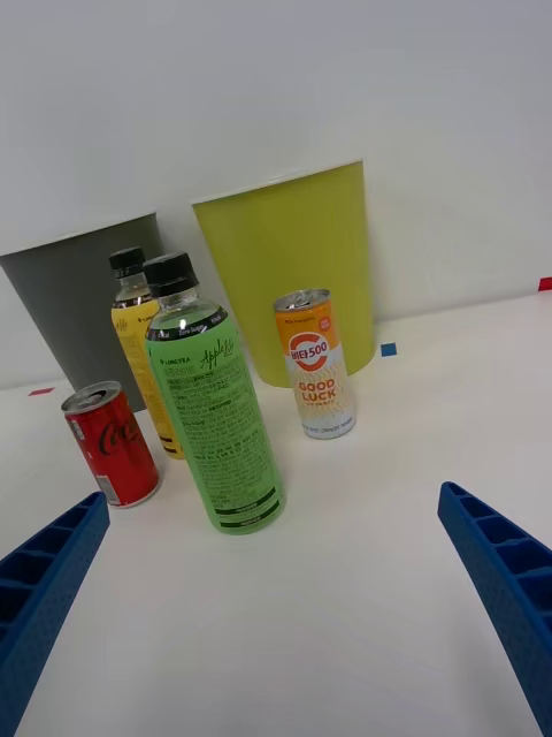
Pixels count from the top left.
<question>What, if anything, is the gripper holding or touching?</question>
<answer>Nothing; the gripper is empty.</answer>
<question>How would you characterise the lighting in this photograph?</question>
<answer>Bright and fairly even.</answer>
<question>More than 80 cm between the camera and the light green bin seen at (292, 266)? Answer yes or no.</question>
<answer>No.</answer>
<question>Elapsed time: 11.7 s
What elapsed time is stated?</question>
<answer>The stated elapsed time is 11.7 s.</answer>
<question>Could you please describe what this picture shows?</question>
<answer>The picture shows two bottles and two cans standing on a white surface in front of a dark grey container and a yellow-green container, with blue gripper fingers visible at the lower edges.</answer>
